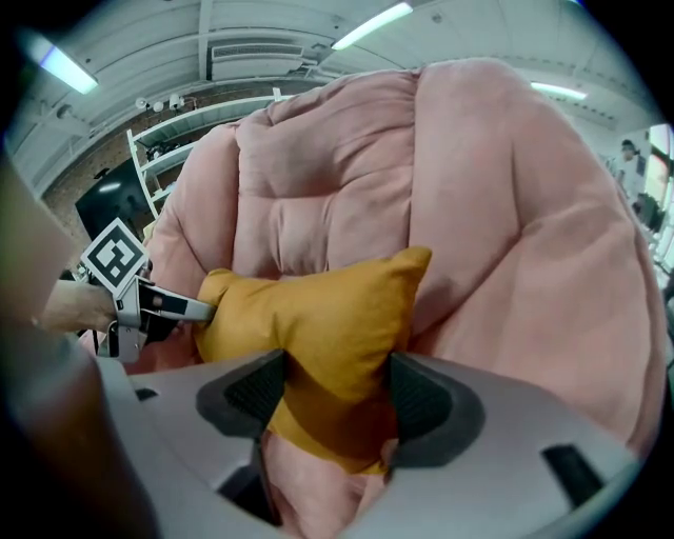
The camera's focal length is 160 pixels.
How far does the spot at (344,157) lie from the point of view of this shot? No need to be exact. about 8 in
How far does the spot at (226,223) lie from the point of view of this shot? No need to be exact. about 11 in
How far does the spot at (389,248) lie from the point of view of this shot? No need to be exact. about 7 in
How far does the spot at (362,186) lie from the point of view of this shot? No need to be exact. about 8 in
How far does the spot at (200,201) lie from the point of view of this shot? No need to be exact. about 10 in
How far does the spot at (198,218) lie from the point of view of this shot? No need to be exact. about 10 in
